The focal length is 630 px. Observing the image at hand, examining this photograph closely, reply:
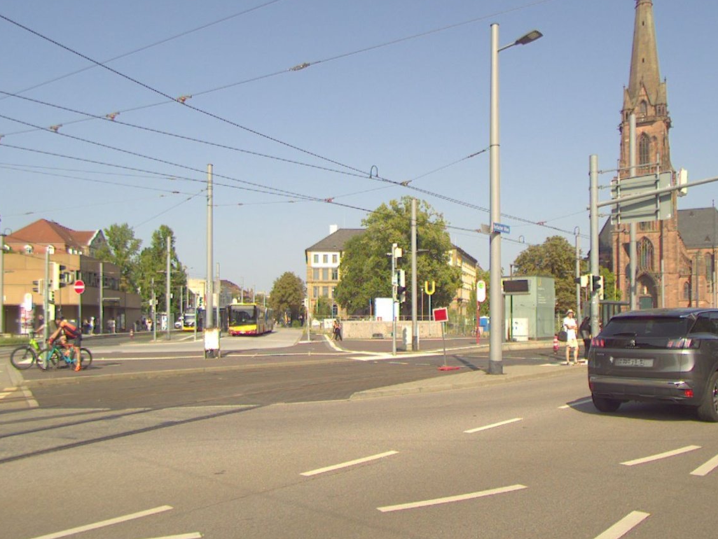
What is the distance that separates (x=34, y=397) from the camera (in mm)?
12762

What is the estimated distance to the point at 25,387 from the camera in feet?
48.2

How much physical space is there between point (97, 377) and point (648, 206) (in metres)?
17.9

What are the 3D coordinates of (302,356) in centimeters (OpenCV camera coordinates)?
(-219, 322, 2408)

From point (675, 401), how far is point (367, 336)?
131ft

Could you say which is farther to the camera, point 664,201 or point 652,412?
point 664,201

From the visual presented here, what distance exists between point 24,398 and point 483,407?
9273 mm

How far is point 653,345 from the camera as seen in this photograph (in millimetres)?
8304

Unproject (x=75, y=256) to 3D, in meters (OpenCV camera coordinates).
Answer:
(-27.25, -1.14, 60.66)

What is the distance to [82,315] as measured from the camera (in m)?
61.3

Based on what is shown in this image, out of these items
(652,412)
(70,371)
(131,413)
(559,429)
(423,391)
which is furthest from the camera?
(70,371)

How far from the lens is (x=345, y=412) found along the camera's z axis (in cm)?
1057

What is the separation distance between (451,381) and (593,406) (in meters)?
5.03

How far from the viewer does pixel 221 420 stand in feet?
32.2

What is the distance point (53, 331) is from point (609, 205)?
1892 cm

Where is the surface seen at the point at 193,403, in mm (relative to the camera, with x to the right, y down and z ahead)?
(-3141, 2450, 11746)

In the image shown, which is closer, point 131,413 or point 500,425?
point 500,425

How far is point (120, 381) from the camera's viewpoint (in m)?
15.8

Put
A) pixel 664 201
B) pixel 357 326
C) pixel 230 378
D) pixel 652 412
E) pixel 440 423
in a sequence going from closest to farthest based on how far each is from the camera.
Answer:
pixel 440 423 < pixel 652 412 < pixel 230 378 < pixel 664 201 < pixel 357 326

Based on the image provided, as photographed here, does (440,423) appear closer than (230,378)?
Yes

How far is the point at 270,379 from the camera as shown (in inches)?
645

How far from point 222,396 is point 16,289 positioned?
55650 mm

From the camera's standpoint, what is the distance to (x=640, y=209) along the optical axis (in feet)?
69.2
